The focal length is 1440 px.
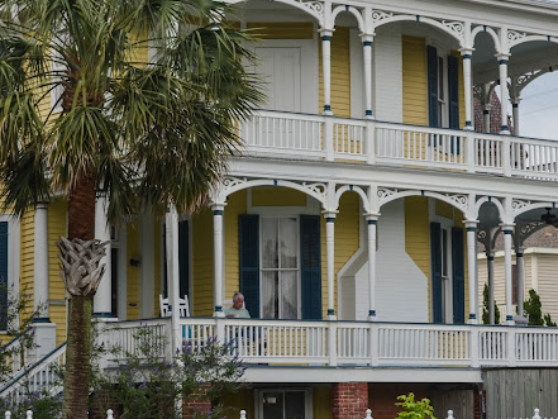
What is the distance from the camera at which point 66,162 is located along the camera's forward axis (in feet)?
57.2

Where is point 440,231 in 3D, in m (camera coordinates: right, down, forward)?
(3.18, 0.42, 28.46)

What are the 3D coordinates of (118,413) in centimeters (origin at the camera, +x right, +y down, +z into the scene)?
(-261, 331, 2336)

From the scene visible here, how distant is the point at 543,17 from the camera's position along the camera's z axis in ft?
89.3

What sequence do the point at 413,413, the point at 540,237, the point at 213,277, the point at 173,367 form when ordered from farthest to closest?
the point at 540,237
the point at 213,277
the point at 173,367
the point at 413,413

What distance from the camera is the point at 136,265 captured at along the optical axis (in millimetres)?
26570

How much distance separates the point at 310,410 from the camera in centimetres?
2600

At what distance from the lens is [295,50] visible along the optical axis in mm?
26552

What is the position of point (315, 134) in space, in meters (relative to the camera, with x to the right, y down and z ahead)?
(0.63, -1.28, 24.68)

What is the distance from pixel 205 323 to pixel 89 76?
237 inches

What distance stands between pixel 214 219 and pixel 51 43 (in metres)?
5.21

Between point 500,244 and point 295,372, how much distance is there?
28475 mm

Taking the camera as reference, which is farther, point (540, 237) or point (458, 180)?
point (540, 237)

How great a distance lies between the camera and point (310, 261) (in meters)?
26.1

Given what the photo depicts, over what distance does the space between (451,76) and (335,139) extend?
4.74 metres

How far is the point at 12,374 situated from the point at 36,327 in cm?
184

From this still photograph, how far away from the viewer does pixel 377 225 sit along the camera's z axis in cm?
2723

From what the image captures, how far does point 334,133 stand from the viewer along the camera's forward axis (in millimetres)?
25460

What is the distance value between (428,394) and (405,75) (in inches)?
242

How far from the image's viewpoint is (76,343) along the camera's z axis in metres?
18.0

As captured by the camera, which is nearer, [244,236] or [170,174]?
[170,174]

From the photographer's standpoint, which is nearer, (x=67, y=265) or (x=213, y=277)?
(x=67, y=265)

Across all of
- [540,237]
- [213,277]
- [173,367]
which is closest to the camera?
[173,367]
